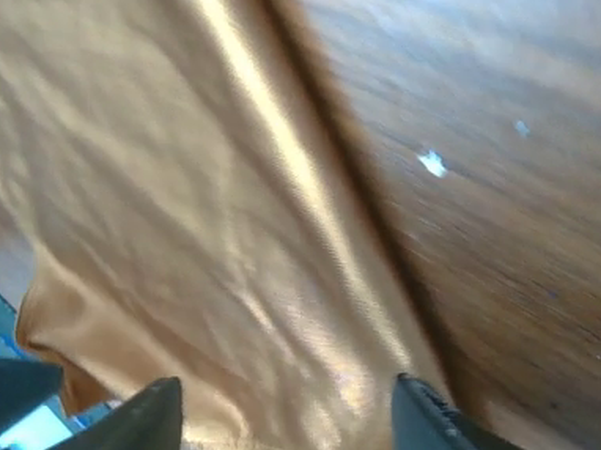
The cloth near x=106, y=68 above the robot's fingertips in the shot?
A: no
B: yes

B: yes

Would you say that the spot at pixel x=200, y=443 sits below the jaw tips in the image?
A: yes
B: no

A: yes

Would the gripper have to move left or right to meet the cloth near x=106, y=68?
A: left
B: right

A: left

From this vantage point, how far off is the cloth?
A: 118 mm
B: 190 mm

B: 190 mm

